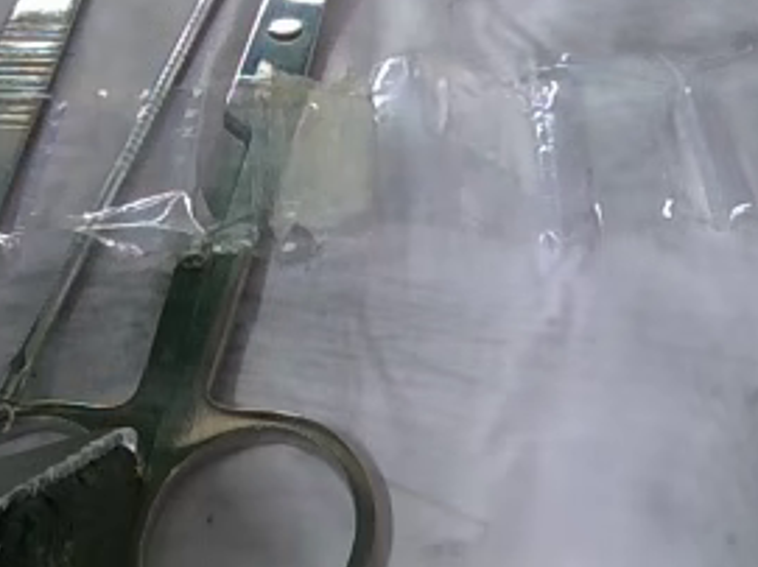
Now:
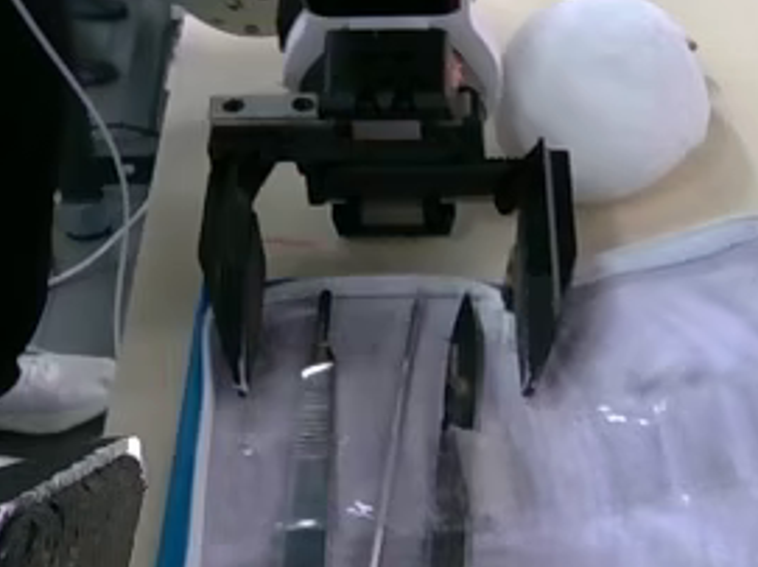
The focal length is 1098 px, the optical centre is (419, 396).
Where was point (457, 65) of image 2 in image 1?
out of view
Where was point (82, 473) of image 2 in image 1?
on the gripper
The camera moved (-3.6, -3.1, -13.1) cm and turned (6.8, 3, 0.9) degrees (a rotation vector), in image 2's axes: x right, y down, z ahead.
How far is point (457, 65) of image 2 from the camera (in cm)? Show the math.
In image 1: out of view, so can't triangulate
Depth by eye: about 30.9 cm
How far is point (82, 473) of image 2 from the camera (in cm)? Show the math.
In image 1: it moves with the camera, so can't triangulate
Depth by eye: about 8.3 cm
